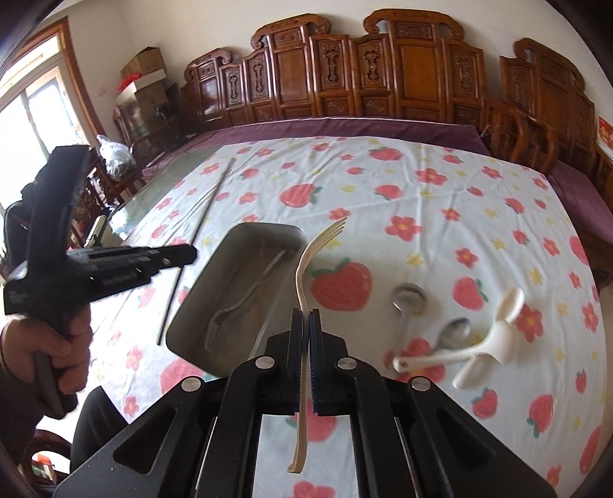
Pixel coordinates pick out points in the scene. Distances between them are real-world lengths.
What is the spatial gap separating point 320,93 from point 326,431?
1.404 meters

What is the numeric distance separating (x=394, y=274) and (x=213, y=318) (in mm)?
244

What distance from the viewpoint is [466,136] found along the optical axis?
0.754 metres

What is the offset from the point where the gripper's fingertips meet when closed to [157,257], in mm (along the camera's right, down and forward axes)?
(-113, -37, 26)

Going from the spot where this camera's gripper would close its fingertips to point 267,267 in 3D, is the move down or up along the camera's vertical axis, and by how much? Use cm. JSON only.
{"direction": "up", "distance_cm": 2.4}

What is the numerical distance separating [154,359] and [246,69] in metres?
1.622

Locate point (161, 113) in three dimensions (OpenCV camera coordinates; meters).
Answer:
(-1.069, -1.081, 1.272)

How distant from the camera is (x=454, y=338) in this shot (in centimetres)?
21.6

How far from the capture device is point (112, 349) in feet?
0.954

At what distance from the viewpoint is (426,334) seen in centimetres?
23.2

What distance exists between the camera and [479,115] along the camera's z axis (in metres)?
0.757

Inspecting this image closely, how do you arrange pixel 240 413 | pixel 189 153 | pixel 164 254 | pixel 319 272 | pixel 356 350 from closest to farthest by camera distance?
pixel 240 413 < pixel 164 254 < pixel 356 350 < pixel 319 272 < pixel 189 153

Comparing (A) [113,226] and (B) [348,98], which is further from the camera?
(B) [348,98]

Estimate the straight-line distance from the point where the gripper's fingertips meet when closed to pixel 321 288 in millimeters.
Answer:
174

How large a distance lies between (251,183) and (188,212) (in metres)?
0.168

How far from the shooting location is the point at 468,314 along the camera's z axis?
0.758 feet

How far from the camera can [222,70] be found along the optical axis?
46.32 inches

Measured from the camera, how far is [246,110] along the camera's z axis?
1.324 metres

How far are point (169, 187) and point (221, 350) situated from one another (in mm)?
633

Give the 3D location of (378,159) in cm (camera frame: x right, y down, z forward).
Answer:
(16.9, -22.8, 49.3)

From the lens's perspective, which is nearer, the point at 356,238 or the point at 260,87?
the point at 356,238

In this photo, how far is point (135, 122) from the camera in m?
1.306

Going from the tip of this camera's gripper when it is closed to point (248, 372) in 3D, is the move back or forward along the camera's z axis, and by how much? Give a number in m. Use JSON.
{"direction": "back", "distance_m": 0.056}

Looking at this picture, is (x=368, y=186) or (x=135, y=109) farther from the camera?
(x=135, y=109)

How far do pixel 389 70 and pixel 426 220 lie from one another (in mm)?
1037

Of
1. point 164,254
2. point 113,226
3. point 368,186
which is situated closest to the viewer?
point 164,254

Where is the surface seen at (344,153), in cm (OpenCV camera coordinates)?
(9.6, -25.8, 53.7)
